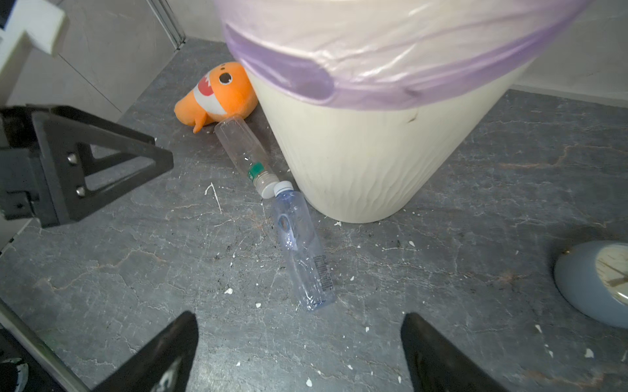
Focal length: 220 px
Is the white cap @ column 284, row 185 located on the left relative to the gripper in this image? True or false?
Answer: true
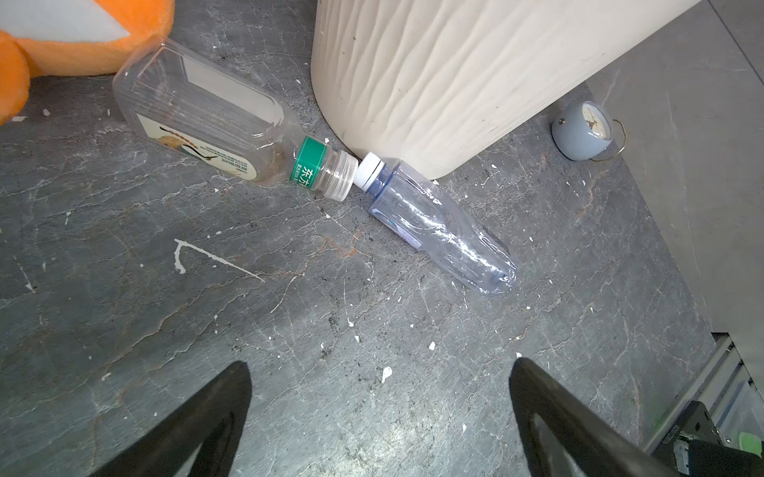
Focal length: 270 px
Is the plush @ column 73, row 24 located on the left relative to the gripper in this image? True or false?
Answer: true
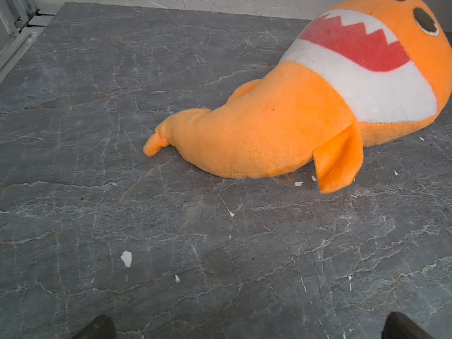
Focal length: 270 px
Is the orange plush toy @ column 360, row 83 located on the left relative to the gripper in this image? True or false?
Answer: false
